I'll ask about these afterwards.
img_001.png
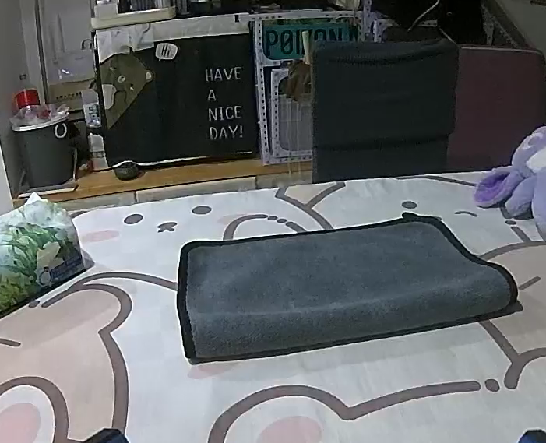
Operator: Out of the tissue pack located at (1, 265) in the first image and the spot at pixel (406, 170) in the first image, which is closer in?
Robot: tissue pack located at (1, 265) in the first image
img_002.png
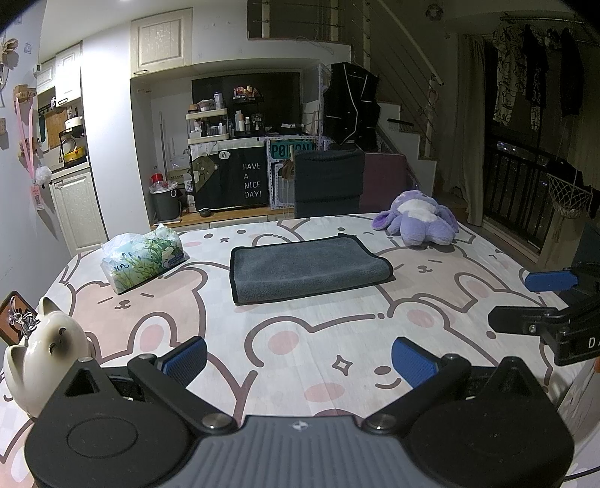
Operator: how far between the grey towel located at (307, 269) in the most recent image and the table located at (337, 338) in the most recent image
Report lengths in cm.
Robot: 17.7
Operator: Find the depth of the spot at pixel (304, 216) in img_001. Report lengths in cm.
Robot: 69.9
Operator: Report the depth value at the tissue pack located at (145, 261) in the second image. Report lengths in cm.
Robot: 50.3
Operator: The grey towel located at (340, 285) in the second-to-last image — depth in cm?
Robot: 53.5
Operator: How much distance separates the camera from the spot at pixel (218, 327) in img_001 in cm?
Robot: 45.7
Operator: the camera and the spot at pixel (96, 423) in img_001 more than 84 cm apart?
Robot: no
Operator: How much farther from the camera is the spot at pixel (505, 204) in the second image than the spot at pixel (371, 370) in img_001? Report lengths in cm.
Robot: 190.4
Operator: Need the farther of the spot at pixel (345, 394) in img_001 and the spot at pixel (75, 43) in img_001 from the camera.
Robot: spot at pixel (75, 43) in img_001
